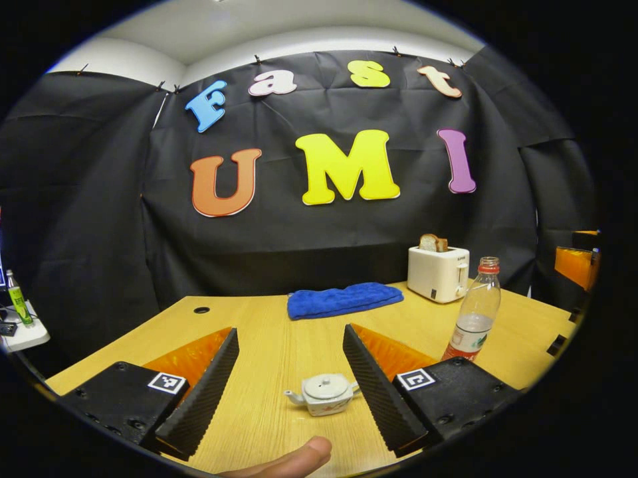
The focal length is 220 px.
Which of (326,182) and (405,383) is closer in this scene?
(405,383)

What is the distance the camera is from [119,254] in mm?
514

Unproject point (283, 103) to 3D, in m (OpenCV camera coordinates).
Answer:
(-0.122, -0.635, 0.697)

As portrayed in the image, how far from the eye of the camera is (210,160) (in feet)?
2.295

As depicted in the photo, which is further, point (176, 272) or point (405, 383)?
point (176, 272)

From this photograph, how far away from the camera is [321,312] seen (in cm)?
51.1

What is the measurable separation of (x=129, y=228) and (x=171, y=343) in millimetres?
568

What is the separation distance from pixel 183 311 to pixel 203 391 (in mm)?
600

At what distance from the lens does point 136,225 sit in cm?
60.3

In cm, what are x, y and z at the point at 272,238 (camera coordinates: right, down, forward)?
(-14.9, -0.1, 67.5)

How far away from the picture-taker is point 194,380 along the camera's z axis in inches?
2.37

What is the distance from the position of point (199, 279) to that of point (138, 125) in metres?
0.881

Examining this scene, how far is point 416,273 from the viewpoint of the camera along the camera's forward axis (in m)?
0.609

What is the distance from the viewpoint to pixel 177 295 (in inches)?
26.78

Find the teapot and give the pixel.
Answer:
(324, 393)

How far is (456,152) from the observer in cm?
63.0

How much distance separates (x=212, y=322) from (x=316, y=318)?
27.4 cm

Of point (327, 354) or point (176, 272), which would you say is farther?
point (176, 272)
